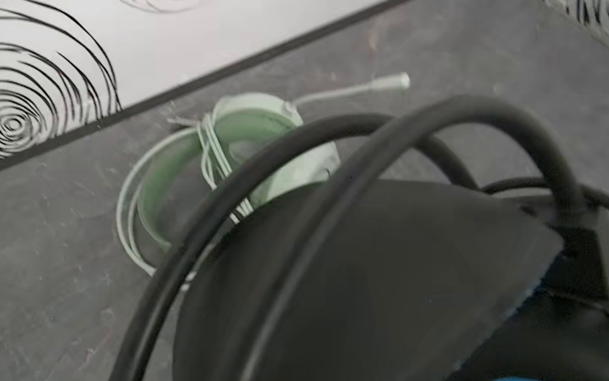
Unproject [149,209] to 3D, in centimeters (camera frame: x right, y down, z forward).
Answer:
(-16.7, 1.9, 45.3)

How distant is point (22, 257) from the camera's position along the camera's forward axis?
44.1 cm

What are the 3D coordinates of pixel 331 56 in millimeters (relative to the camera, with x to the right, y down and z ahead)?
(28, -168, 635)

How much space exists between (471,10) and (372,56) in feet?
0.519

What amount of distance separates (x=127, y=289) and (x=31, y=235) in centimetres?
14.2

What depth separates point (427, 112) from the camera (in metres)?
0.097

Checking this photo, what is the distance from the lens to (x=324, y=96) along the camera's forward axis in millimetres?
593

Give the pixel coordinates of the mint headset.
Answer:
(216, 169)

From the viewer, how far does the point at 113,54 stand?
0.542 metres

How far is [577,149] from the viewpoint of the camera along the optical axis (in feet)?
1.863

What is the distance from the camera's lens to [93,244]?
45.6cm

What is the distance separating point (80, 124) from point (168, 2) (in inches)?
7.89

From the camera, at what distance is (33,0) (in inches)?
17.57

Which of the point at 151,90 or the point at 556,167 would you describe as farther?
the point at 151,90

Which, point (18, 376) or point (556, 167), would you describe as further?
point (18, 376)

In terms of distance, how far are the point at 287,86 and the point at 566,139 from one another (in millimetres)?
312

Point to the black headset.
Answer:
[354,313]

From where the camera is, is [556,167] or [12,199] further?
[12,199]

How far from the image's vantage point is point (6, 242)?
448mm
